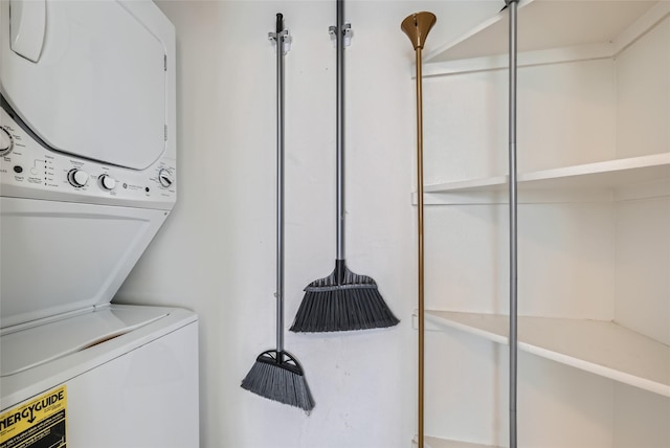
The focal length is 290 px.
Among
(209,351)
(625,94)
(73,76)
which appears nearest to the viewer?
(73,76)

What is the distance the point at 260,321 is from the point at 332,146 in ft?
2.27

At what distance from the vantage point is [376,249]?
1011 millimetres

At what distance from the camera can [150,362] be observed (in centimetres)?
75

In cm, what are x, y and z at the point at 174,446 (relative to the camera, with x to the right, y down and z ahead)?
(-46, 64, 83)

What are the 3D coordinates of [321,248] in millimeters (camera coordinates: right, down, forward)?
(-47, 88, 1029)

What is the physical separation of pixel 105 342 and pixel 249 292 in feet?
1.45

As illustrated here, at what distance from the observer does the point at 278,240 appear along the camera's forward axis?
3.28 feet

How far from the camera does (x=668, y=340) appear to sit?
0.71m

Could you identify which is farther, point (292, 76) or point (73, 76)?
point (292, 76)

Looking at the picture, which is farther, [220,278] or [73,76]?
[220,278]

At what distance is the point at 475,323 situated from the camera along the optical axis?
2.84ft

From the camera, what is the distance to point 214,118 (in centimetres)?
107

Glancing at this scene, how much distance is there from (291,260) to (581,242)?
94 cm

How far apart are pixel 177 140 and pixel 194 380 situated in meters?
0.85

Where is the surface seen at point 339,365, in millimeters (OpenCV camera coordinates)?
(17, 506, 1025)

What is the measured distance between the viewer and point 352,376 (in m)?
1.02

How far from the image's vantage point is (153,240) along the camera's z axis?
3.65ft

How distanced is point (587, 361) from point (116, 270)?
132 cm

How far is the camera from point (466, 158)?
969 mm

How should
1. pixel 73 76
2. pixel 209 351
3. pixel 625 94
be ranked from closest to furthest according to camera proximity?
pixel 73 76 → pixel 625 94 → pixel 209 351

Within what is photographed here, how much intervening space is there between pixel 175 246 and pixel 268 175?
457 mm
